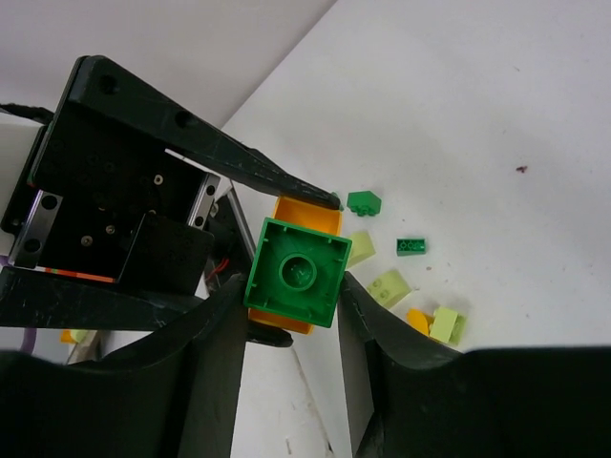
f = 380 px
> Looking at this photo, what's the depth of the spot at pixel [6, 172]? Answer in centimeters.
The depth is 15.7 cm.
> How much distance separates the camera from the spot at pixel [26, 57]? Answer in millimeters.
It's 598 mm away.
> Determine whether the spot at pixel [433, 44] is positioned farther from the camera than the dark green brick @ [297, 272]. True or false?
True.
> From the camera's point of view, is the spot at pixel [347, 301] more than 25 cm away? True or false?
False.
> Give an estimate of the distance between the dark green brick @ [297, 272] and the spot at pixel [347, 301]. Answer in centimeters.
Around 3.3 cm, point to point.
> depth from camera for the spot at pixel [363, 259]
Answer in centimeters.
The spot at pixel [363, 259] sits about 47.4 cm away.
